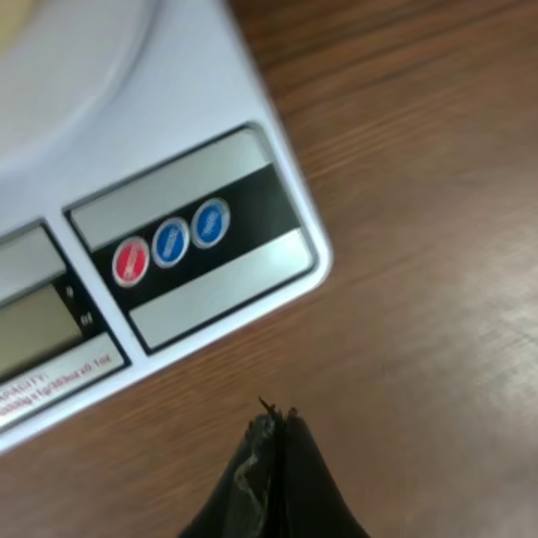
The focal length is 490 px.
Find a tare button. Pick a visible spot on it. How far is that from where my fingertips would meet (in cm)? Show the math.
Where the fingertips would meet: pixel (283, 441), depth: about 9.5 cm
Tare button: pixel (172, 236), depth: about 15.9 cm
Forward = object depth - fingertip depth = 15.9 - 9.5 = 6.4 cm
Right of the fingertips: about -3.7 cm
Down from the fingertips: about -4.4 cm
Straight-line distance = sqrt(forward^2 + right^2 + down^2) = sqrt(6.4^2 + (-3.7)^2 + (-4.4)^2) = 8.6 cm
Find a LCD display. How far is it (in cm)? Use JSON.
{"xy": [33, 326], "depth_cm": 15.5}
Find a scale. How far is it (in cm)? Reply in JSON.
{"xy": [42, 256], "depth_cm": 15.1}
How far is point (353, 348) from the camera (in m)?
0.196
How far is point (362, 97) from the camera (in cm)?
18.6
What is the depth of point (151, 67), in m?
0.148
